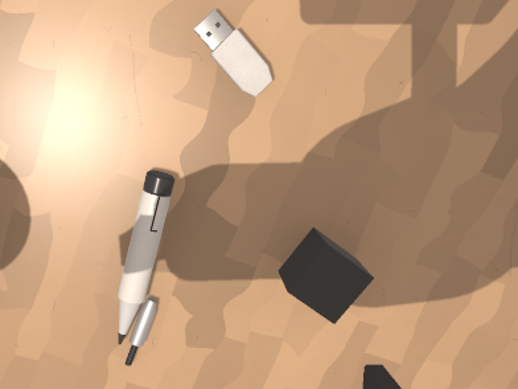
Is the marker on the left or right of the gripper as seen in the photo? left
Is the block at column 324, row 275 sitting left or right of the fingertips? right
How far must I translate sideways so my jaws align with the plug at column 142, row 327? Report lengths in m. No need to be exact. left 0.02
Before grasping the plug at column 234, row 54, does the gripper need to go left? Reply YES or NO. NO
